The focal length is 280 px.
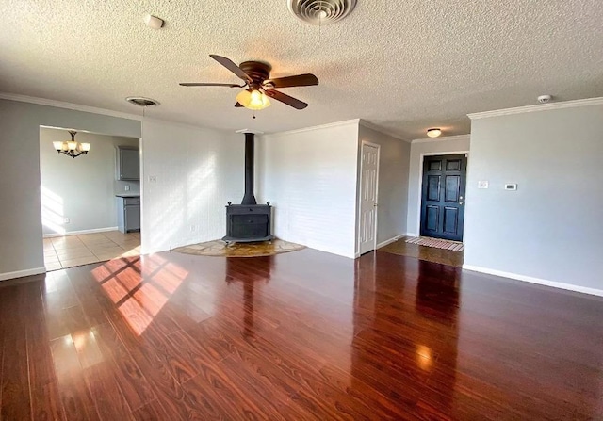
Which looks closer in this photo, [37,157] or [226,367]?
[226,367]

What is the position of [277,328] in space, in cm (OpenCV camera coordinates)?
(-22, 108, 260)

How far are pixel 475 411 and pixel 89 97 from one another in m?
5.09

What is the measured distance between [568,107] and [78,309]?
611cm

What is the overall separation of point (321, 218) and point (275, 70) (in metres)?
3.24

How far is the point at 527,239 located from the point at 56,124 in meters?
6.78

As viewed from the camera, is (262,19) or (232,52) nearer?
(262,19)

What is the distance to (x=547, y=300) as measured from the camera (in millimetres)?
3301

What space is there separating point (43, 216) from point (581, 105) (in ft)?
31.2

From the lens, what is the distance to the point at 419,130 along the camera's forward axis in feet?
18.3

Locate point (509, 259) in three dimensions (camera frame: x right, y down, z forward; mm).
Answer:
(2986, 704, 4082)

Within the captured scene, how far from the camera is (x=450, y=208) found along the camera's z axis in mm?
6508

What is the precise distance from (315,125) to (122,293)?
157 inches

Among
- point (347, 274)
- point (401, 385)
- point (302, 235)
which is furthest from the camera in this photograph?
point (302, 235)

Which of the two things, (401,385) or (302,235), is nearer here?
(401,385)

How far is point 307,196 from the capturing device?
5727mm

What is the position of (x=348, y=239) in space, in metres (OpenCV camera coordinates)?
(0.83, 0.52, 5.08)

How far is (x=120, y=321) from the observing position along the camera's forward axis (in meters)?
2.66

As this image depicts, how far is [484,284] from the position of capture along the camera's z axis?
3775 millimetres

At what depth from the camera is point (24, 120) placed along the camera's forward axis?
3771 millimetres

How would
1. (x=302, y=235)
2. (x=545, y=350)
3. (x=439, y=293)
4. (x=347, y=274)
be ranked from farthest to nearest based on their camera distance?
(x=302, y=235), (x=347, y=274), (x=439, y=293), (x=545, y=350)

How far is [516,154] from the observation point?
395 cm

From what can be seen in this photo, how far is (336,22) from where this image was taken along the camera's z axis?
1899 millimetres
